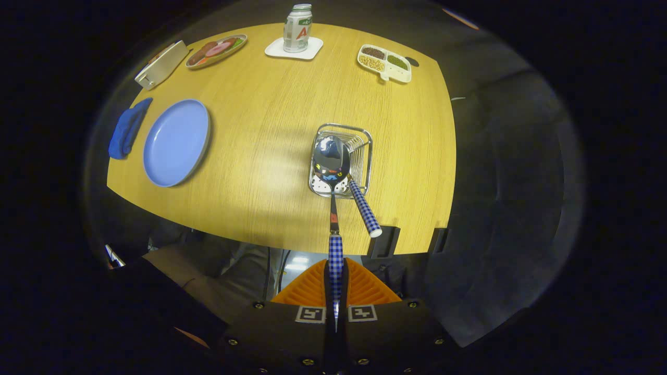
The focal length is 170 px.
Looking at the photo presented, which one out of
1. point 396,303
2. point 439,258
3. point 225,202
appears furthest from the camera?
point 439,258

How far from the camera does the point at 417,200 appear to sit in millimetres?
330

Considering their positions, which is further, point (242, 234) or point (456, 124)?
point (456, 124)

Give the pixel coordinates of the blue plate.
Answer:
[176, 142]

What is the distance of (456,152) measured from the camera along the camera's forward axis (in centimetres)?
36.5

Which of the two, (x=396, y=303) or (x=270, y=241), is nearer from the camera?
(x=396, y=303)

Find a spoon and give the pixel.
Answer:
[330,161]

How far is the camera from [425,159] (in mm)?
335

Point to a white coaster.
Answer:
(276, 49)

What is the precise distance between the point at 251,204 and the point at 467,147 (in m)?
0.53

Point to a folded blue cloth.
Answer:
(127, 128)

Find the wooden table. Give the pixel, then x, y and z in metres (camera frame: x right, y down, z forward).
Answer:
(271,130), at (-0.117, -0.119, 0.260)

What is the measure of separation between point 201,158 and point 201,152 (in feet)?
0.05

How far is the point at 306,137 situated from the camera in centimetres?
27.4

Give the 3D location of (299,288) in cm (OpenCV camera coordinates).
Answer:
(-2.6, 7.5, 9.0)

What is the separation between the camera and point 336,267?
0.12 m

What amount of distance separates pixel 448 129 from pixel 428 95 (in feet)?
0.41

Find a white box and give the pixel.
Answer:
[160,64]

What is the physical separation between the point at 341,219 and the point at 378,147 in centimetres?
16.8

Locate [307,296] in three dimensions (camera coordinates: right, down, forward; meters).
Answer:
(-0.019, 0.076, 0.083)

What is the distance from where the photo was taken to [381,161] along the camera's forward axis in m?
0.31

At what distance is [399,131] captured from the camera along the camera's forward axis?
1.040 ft

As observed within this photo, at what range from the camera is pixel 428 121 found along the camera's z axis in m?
0.34
